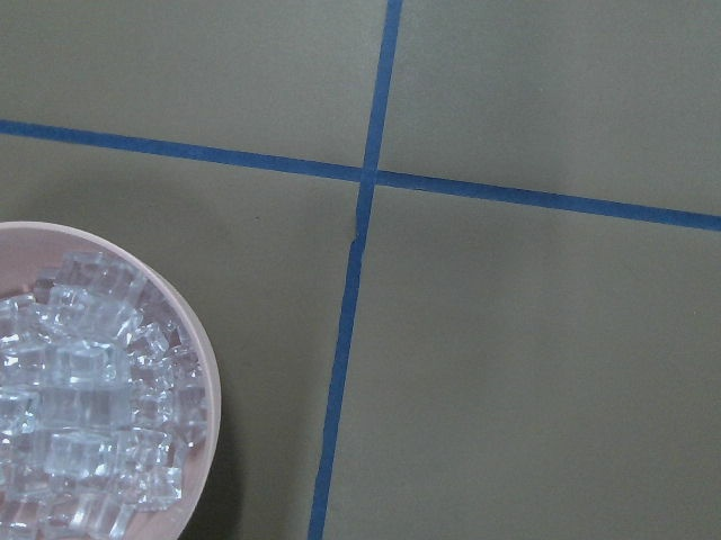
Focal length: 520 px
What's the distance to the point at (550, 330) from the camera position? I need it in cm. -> 35.0 centimeters
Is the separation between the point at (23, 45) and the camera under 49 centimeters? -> Yes
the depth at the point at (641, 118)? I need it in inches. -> 13.9 inches
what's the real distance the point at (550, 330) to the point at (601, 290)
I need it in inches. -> 1.7 inches
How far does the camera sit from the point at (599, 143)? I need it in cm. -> 35.3 centimeters
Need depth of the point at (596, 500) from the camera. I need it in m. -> 0.345 meters
